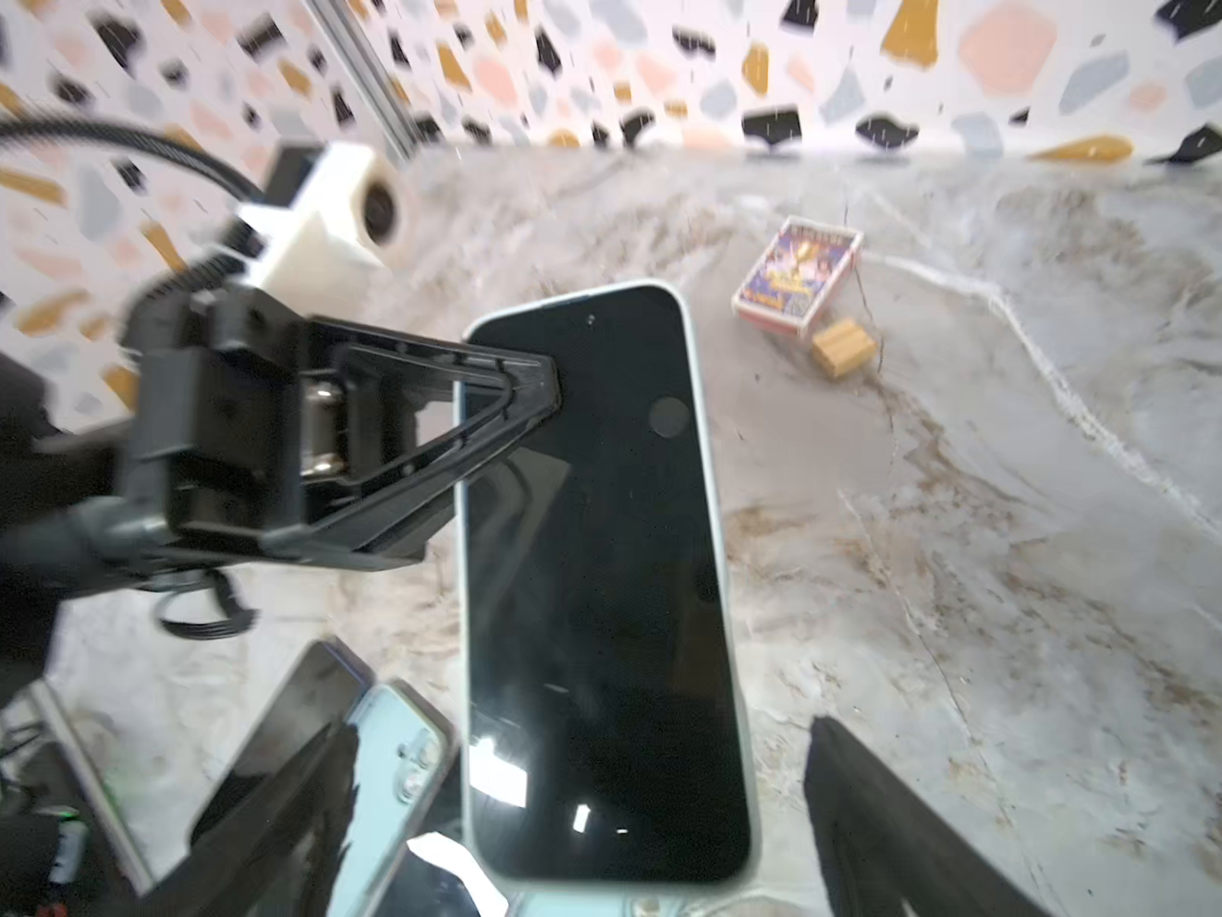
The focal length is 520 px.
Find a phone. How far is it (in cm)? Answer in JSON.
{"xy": [610, 785], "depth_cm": 12.7}
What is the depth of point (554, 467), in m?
0.150
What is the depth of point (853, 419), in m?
0.342
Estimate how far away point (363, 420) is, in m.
0.158
